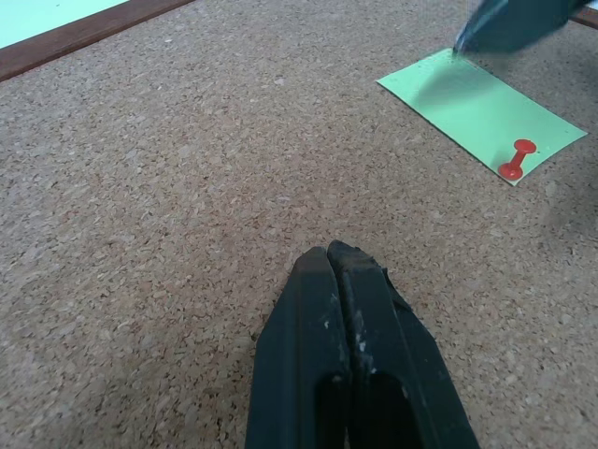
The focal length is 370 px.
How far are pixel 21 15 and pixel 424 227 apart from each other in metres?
0.20

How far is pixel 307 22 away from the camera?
0.600 feet

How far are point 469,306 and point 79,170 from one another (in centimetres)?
12.7

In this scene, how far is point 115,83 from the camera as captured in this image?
147 mm

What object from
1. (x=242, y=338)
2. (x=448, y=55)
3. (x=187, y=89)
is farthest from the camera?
(x=448, y=55)

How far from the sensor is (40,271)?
0.326ft

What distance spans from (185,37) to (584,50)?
0.20 metres

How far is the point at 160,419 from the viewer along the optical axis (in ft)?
0.27

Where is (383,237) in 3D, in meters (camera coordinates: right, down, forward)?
(0.026, 0.003, 0.112)

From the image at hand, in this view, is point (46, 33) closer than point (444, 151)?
No

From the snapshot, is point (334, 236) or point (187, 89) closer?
point (334, 236)

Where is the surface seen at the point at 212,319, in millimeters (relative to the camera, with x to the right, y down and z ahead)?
(-22, 23, 95)

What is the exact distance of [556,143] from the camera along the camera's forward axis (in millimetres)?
141

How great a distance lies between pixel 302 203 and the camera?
117 millimetres

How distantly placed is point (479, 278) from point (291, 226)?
0.186ft

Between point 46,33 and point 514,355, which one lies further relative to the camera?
point 46,33

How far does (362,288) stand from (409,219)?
1.99 inches

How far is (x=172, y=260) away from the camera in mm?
103

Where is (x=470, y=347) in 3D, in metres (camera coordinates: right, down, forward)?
(0.044, 0.031, 0.094)

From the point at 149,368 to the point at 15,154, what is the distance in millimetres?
90

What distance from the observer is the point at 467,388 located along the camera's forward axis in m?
0.09

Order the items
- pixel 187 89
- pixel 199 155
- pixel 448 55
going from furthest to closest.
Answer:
pixel 448 55 > pixel 187 89 > pixel 199 155

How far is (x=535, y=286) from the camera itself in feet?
0.34
